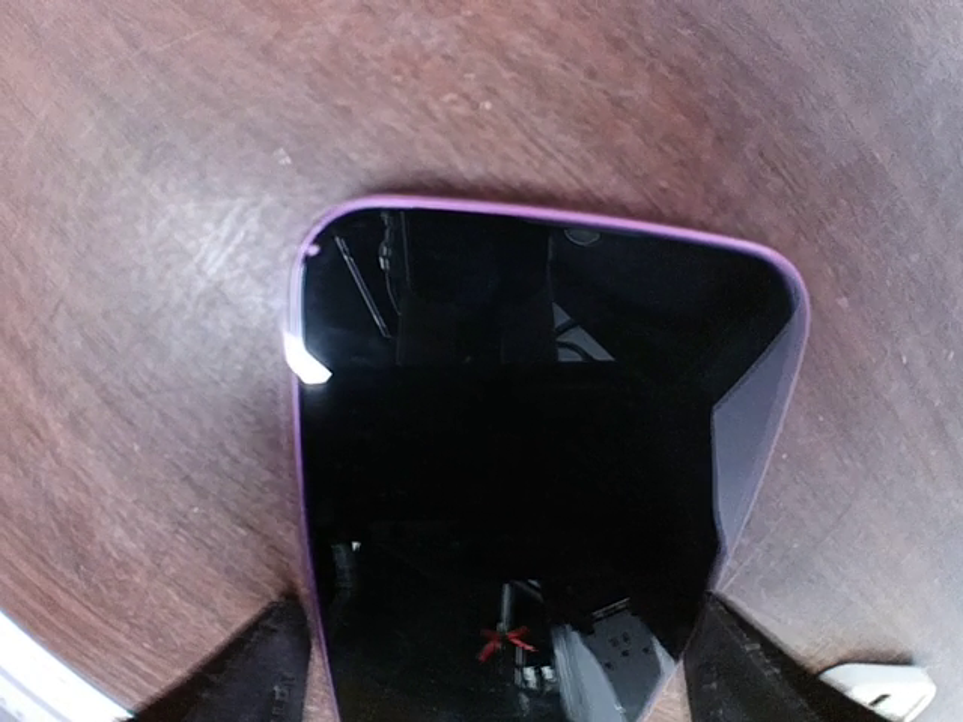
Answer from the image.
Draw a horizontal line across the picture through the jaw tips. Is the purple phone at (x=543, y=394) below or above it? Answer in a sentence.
In the picture, the purple phone at (x=543, y=394) is above the jaw tips.
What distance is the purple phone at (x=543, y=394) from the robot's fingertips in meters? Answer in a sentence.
The gap is 0.053 m.
